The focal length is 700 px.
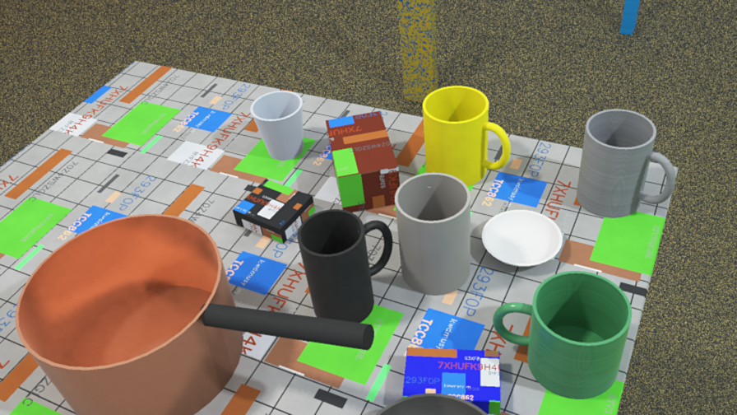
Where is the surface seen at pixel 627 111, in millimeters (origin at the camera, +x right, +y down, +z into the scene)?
(306, -113, 831)

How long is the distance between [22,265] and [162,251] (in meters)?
0.226

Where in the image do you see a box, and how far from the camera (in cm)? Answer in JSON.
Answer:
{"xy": [455, 375], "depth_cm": 68.3}

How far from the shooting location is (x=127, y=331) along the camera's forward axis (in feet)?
2.585

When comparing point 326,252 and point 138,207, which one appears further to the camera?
point 138,207

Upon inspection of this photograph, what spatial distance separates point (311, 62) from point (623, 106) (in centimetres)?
109.9

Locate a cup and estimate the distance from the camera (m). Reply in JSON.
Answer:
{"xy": [282, 130], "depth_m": 0.953}

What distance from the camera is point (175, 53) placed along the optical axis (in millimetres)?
2732

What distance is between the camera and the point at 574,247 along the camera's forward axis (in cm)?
82.3

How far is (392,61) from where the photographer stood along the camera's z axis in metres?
2.538

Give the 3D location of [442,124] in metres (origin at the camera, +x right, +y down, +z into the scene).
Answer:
(0.091, -0.101, 0.856)

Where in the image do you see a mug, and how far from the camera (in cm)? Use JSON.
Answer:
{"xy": [577, 319], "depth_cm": 72.8}

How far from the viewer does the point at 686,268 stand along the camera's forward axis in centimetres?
170.5

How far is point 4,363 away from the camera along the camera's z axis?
776 mm

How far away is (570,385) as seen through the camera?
0.665m

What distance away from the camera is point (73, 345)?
776mm

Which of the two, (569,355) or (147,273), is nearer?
(569,355)

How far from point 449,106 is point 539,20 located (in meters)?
1.900

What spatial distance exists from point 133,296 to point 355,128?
350mm

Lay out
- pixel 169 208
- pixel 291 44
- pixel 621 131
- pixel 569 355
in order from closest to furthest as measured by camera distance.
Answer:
pixel 569 355 → pixel 621 131 → pixel 169 208 → pixel 291 44
